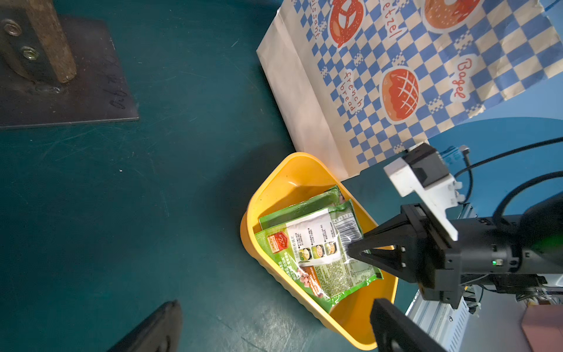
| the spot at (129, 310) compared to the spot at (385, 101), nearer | the spot at (129, 310) |
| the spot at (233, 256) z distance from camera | 254mm |
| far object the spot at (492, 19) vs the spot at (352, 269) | the spot at (352, 269) |
